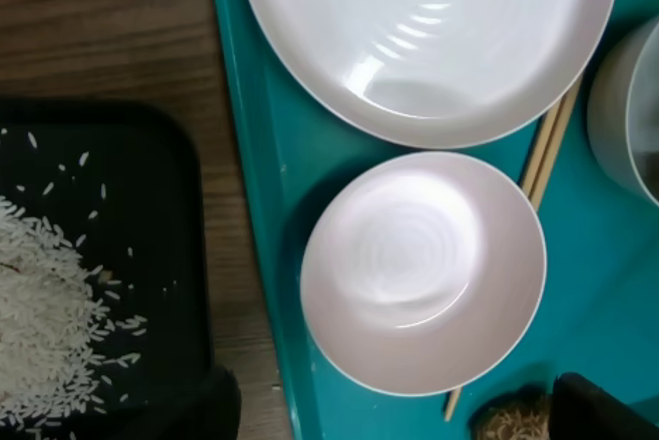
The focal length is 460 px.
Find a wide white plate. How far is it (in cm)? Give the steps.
Pixel: (431, 44)
Edges: (280, 61), (587, 61)
Size in the image = 587 - 280 = 307 px
True size ≈ 15.5 cm
Depth = focal length × true size / size in the image = 460 × 15.5 / 307 = 23.2 cm
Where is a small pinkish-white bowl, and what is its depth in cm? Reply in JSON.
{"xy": [421, 270], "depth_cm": 25.4}
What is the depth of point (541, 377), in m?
0.303
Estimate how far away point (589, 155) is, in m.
0.274
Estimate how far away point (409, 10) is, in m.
0.226
